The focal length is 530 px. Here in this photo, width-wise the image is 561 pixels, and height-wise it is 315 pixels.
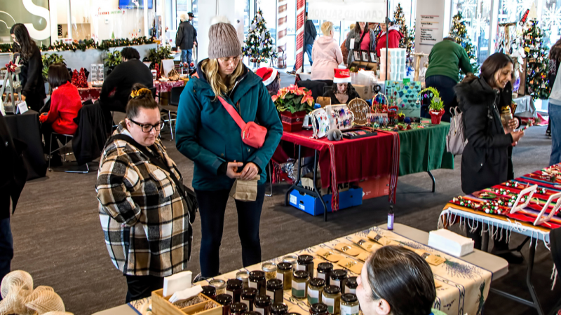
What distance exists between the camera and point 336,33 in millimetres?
16062

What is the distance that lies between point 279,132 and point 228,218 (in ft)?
5.99

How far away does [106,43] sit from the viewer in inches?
357

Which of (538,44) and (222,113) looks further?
(538,44)

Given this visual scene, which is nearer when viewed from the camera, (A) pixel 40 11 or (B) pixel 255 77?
(B) pixel 255 77

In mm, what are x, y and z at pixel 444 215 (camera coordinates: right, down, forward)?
(885, 315, 2844)

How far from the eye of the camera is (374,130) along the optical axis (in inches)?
184

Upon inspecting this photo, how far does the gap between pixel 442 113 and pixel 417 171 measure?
2.17ft

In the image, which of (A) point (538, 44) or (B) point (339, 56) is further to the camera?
(A) point (538, 44)

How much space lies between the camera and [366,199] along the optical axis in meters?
5.03

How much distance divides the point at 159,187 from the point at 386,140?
273 cm

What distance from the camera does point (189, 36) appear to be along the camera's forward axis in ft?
38.3

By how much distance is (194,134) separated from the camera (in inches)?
104

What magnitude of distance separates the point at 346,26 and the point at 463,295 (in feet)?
49.6

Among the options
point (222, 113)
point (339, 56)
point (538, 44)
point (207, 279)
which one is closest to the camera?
point (207, 279)

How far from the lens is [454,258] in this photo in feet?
7.39

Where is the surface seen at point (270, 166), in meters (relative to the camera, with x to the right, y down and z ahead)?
(-0.10, 0.09, 5.07)

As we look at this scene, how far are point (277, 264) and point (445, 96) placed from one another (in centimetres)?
558

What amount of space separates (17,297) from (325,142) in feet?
9.81

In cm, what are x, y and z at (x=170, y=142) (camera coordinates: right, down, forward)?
(-152, -21, 728)

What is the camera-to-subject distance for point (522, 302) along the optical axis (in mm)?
2896

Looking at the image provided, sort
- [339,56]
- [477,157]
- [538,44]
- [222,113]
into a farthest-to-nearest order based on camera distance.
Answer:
[538,44]
[339,56]
[477,157]
[222,113]

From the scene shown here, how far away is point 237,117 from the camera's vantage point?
8.54 feet
